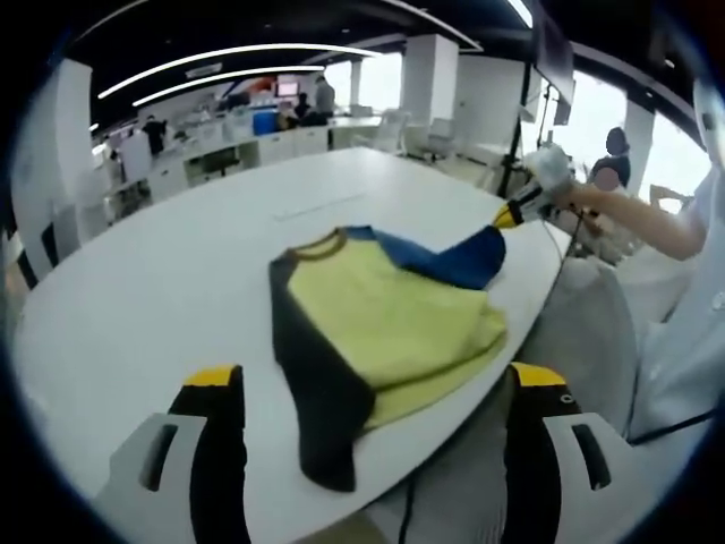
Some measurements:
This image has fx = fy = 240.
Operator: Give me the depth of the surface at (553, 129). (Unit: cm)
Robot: 120.8 cm
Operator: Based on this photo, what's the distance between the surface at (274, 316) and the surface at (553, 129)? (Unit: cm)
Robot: 206.6 cm
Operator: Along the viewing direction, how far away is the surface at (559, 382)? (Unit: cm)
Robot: 6.9 cm
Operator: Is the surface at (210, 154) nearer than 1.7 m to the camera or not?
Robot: nope
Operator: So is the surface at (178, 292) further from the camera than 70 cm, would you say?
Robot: nope
